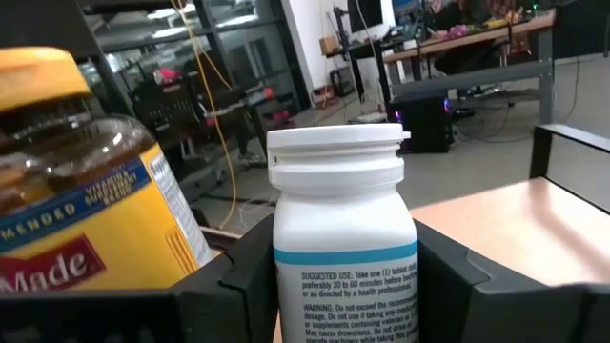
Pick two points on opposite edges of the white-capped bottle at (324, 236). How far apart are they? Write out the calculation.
Real span ≈ 3.6 cm
Edges: (272, 240), (416, 231)
Apparent span = sqrt((416 - 272)^2 + (240 - 231)^2) = 144 px
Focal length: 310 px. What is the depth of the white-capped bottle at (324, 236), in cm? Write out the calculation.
Depth = focal length * real span / apparent span = 310 * 3.6 / 144 = 7.8 cm
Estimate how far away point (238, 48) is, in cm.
441.8
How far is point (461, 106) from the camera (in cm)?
312.9
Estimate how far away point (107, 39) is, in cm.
315.5
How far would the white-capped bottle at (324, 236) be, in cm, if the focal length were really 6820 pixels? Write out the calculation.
Depth = focal length * real span / apparent span = 6820 * 3.6 / 144 = 170.5 cm
